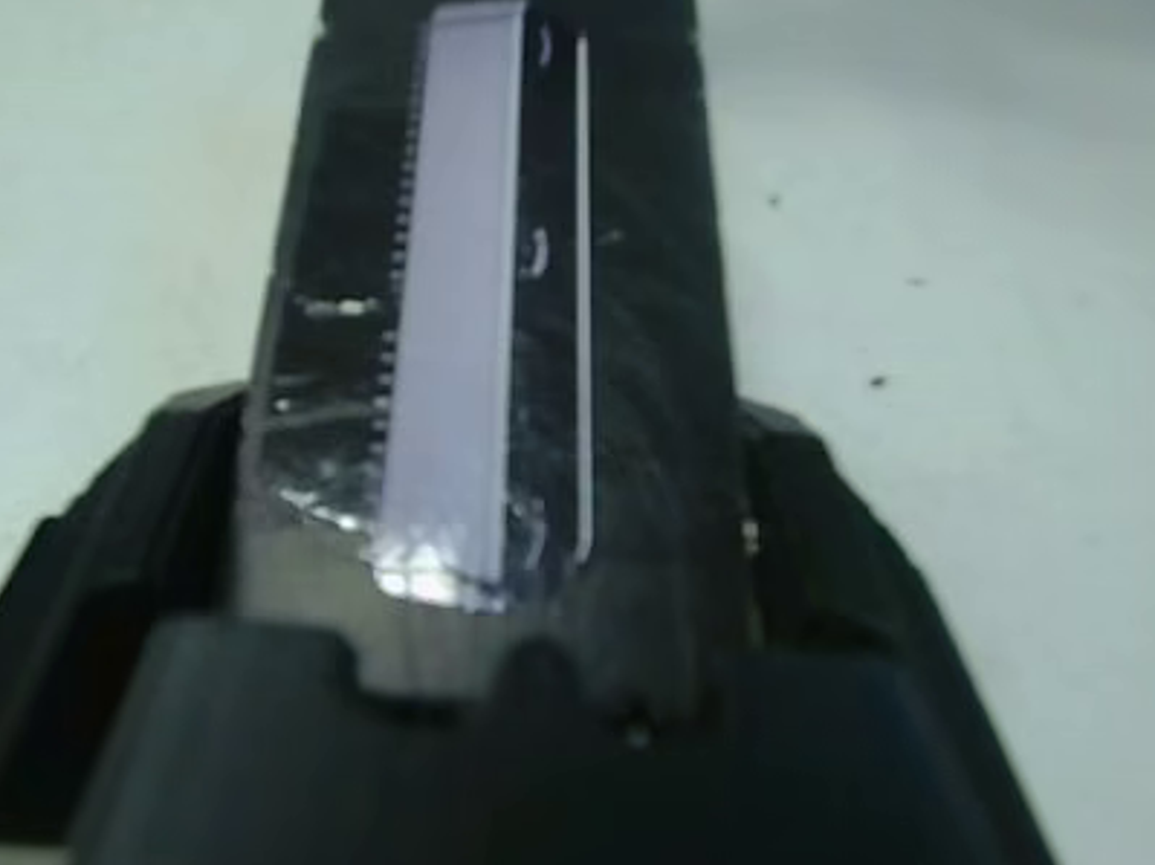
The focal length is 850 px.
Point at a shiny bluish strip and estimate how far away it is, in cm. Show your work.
Location: (461, 215)
Edges: (399, 298), (512, 303)
Size in pixels = √((512 − 399)² + (303 − 298)²) = 113 px
Physical size ≈ 1.4 cm
Depth = focal length × physical size / size in pixels = 850 × 1.4 / 113 = 10.5 cm
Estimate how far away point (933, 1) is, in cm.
23.9
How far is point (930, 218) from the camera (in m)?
0.192
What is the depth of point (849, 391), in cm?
16.2
